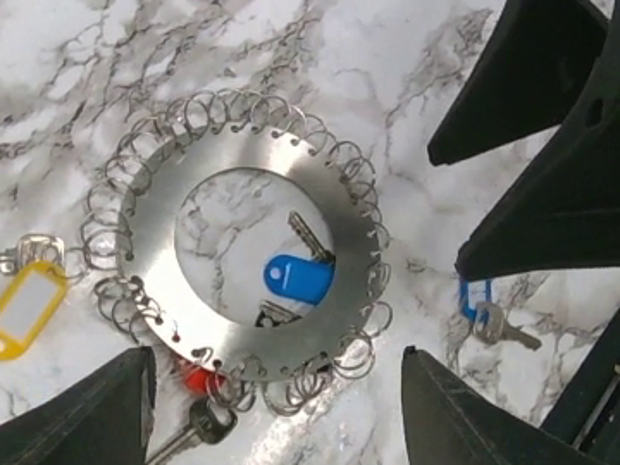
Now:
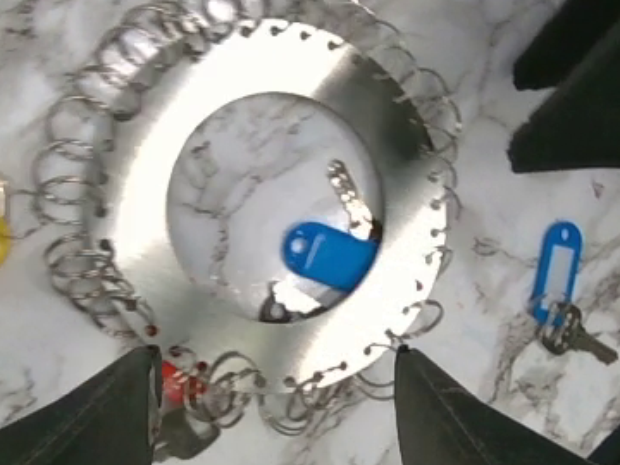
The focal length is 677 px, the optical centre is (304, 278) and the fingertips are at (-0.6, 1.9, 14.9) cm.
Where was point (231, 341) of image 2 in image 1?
[236, 344]
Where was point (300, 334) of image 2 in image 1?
[287, 334]
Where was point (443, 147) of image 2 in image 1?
[365, 193]
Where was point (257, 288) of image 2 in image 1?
[249, 306]
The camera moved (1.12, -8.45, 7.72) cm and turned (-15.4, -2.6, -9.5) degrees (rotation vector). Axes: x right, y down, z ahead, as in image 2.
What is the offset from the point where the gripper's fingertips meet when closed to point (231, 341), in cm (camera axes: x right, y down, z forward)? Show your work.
Same point in image 1: (236, 344)
Lens distortion: small
Without the rotation = (236, 344) rotated by (15.4, 2.6, 9.5) degrees = (272, 152)
Disparity in y = 152 − 341 = -189 px
Pixels from centre = 152 − 278 = -126 px
Depth = (focal length × move down − pixels from centre × move ahead) / disparity = (677 × (-8.45) − (-126) × 7.72) / (-189) = (-5720.65 − (-972.72)) / (-189) = -4747.93 / (-189) = 25.1 cm
Right of the camera = (x − centre x) × depth / focal length = (231 − 304) × 25.1 / 677 = -2.7 cm
Down from the camera = (y − centre y) × depth / focal length = (341 − 278) × 25.1 / 677 = 2.3 cm
From the fingertips = (right, down, depth) − fingertips = (-2.7, 2.3, 25.1) − (-0.6, 1.9, 14.9) = (-2.1, 0.4, 10.2) cm
Between the fingers? no
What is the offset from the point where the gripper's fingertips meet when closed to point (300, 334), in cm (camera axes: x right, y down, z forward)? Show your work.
Same point in image 1: (287, 334)
Lens distortion: small
Without the rotation = (287, 334) rotated by (15.4, 2.6, 9.5) degrees = (324, 150)
Disparity in y = 150 − 334 = -184 px
Pixels from centre = 150 − 278 = -128 px
Depth = (focal length × move down − pixels from centre × move ahead) / disparity = (677 × (-8.45) − (-128) × 7.72) / (-184) = (-5720.65 − (-988.16)) / (-184) = -4732.49 / (-184) = 25.7 cm
Right of the camera = (x − centre x) × depth / focal length = (300 − 304) × 25.7 / 677 = -0.2 cm
Down from the camera = (y − centre y) × depth / focal length = (334 − 278) × 25.7 / 677 = 2.1 cm
From the fingertips = (right, down, depth) − fingertips = (-0.2, 2.1, 25.7) − (-0.6, 1.9, 14.9) = (0.4, 0.2, 10.8) cm
Between the fingers? no
